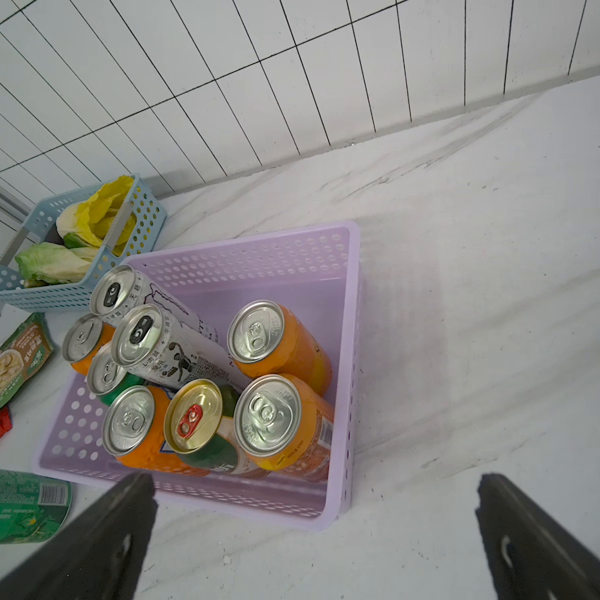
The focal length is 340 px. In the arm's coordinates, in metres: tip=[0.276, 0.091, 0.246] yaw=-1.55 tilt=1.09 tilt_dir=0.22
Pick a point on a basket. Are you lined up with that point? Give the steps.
Basket: pixel (296, 267)
Going straight down, the gripper lands at: (414, 526)
Gap right in the picture: about -0.102 m
Gap up in the picture: about 0.253 m
Picture right, in the arm's axes = (cos(yaw), sin(yaw)) = (cos(-1.55), sin(-1.55)) = (0.021, -1.000)
Picture up, in the arm's axes = (-sin(yaw), cos(yaw)) = (1.000, 0.021)
Move = gap right * picture right + gap up * picture up = -0.102 * (0.021, -1.000) + 0.253 * (1.000, 0.021) = (0.251, 0.107) m
Goal = tip + move = (0.276, 0.091) + (0.251, 0.107) = (0.527, 0.198) m
Distance to move = sqrt(0.251^2 + 0.107^2) = 0.273 m
Lined up (within 0.02 m)? 0.273 >= 0.02, so no
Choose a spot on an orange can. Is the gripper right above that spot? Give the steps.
Orange can: pixel (283, 415)
Going straight down, the gripper lands at: (414, 526)
Gap right in the picture: about -0.069 m
Gap up in the picture: about 0.058 m
Picture right, in the arm's axes = (cos(yaw), sin(yaw)) = (cos(-1.55), sin(-1.55)) = (0.021, -1.000)
Picture up, in the arm's axes = (-sin(yaw), cos(yaw)) = (1.000, 0.021)
Move = gap right * picture right + gap up * picture up = -0.069 * (0.021, -1.000) + 0.058 * (1.000, 0.021) = (0.057, 0.070) m
Goal = tip + move = (0.276, 0.091) + (0.057, 0.070) = (0.333, 0.161) m
Distance to move = sqrt(0.057^2 + 0.070^2) = 0.090 m
Lined up (within 0.02 m)? 0.090 >= 0.02, so no
